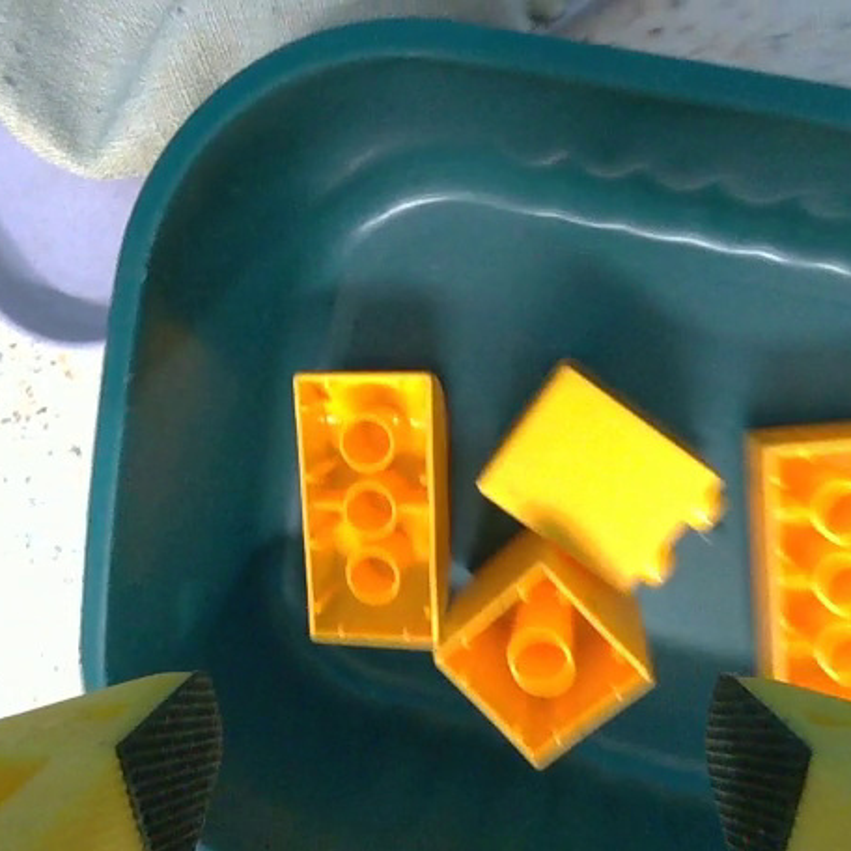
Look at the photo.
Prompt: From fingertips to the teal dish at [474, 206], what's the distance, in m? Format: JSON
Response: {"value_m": 0.119}

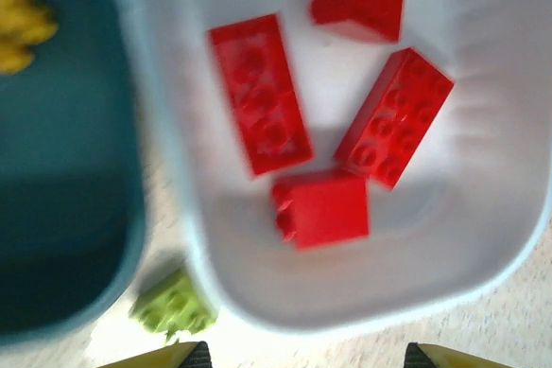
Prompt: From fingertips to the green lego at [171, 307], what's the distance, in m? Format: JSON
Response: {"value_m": 0.112}

